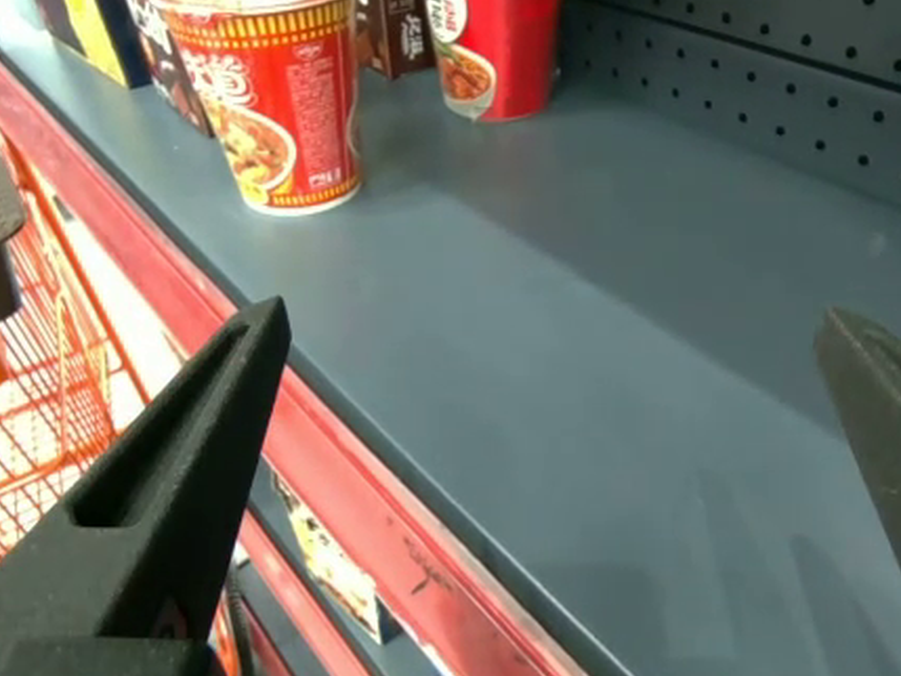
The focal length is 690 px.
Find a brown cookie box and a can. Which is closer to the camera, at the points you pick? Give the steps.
Brown cookie box: pixel (391, 22), depth ≈ 50.0 cm
Can: pixel (494, 5), depth ≈ 41.9 cm
Compare the depths: 41.9 < 50.0
Closer: can
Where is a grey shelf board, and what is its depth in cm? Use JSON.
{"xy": [574, 278], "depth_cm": 35.0}
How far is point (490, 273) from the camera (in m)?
0.35
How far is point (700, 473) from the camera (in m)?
0.26
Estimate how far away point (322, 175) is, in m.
0.38
